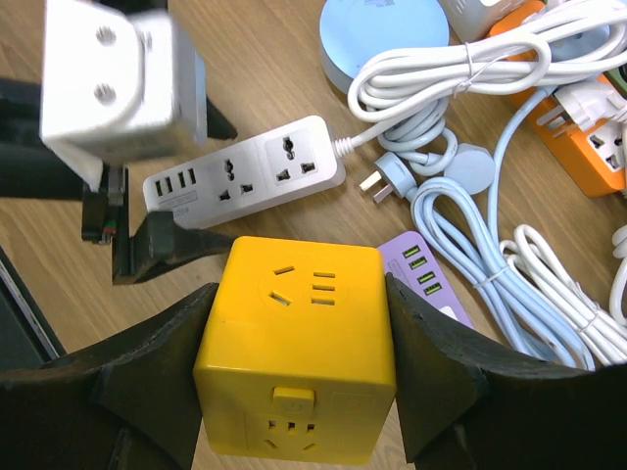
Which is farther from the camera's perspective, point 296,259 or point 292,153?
point 292,153

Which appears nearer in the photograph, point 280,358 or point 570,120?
point 280,358

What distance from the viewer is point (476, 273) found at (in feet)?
0.928

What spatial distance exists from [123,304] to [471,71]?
1.073 ft

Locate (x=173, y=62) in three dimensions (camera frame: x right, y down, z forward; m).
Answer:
(-0.044, -0.055, 0.120)

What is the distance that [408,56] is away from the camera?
253 millimetres

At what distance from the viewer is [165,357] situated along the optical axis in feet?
0.313

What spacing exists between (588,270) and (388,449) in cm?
21.7

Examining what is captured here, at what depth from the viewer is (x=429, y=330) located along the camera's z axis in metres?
0.093

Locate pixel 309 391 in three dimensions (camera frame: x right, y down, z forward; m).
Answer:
(-0.002, 0.044, 0.110)

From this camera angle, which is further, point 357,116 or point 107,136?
point 357,116

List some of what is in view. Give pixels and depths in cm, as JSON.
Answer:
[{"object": "yellow socket cube", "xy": [299, 343], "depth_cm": 11.5}, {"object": "round blue hub", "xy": [382, 34], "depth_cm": 29.5}, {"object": "orange strip", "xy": [582, 137], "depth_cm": 28.3}]

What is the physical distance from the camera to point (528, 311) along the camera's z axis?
26.7 cm

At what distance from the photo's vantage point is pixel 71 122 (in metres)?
0.118

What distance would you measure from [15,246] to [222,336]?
34.3 centimetres

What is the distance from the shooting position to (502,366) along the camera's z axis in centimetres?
6.8

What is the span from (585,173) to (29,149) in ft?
1.175

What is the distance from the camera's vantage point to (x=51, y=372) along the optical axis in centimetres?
6.8
